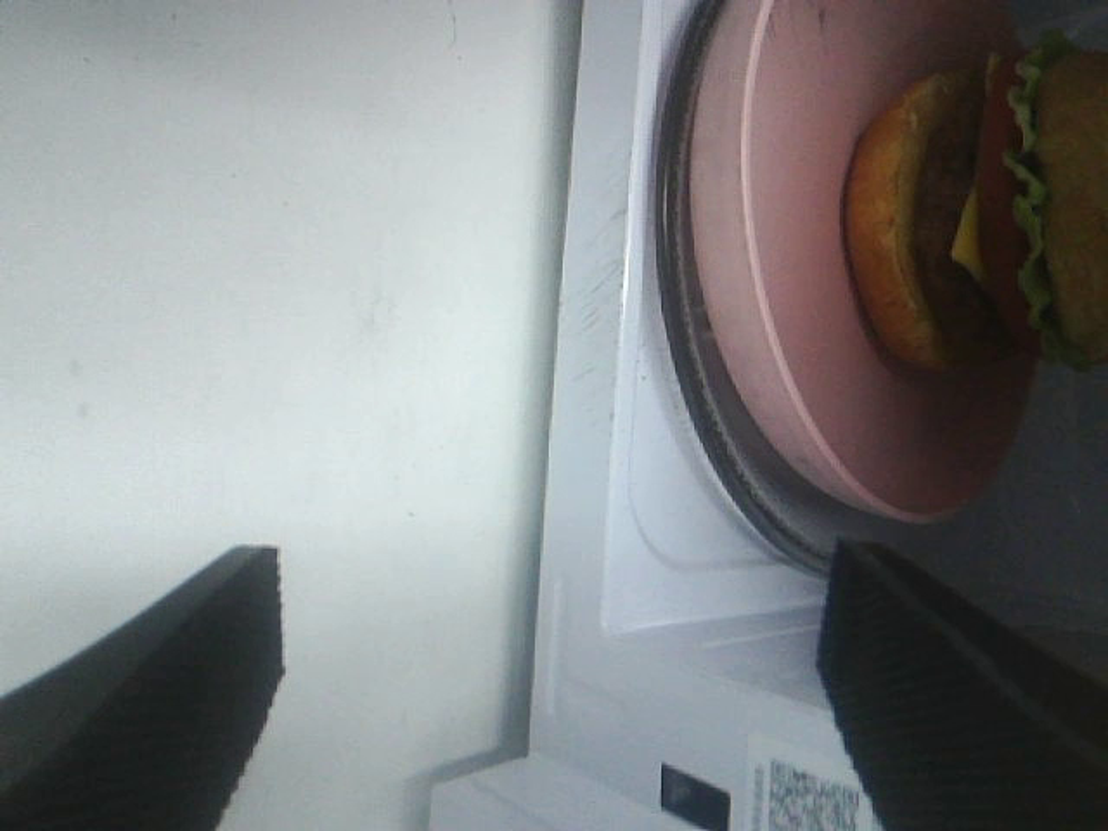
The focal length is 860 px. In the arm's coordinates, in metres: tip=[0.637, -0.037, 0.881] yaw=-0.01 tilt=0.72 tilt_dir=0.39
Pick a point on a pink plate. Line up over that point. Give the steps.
Pink plate: at (902, 442)
Where the gripper would land: (211, 458)
Gap right in the image ≈ 0.212 m
Gap up in the image ≈ -0.007 m
Image right, in the arm's axes = (cos(yaw), sin(yaw)) = (cos(-0.01), sin(-0.01)) = (1.000, -0.010)
Image up, in the arm's axes = (-sin(yaw), cos(yaw)) = (0.010, 1.000)
Move = gap right * image right + gap up * image up = 0.212 * (1.000, -0.010) + (-0.007) * (0.010, 1.000) = (0.212, -0.009) m
Target = tip + move = (0.637, -0.037) + (0.212, -0.009) = (0.849, -0.046) m
Length of the move = sqrt(0.212^2 + (-0.009)^2) = 0.212 m
Lined up already (within 0.02 m)? 0.212 >= 0.02, so no
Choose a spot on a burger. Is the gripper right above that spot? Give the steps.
Burger: at (975, 206)
Where the gripper would land: (211, 458)
Gap right in the image ≈ 0.204 m
Gap up in the image ≈ 0.072 m
Image right, in the arm's axes = (cos(yaw), sin(yaw)) = (cos(-0.01), sin(-0.01)) = (1.000, -0.010)
Image up, in the arm's axes = (-sin(yaw), cos(yaw)) = (0.010, 1.000)
Move = gap right * image right + gap up * image up = 0.204 * (1.000, -0.010) + 0.072 * (0.010, 1.000) = (0.205, 0.070) m
Target = tip + move = (0.637, -0.037) + (0.205, 0.070) = (0.842, 0.033) m
Length of the move = sqrt(0.205^2 + 0.070^2) = 0.217 m
Lined up (within 0.02 m)? 0.217 >= 0.02, so no
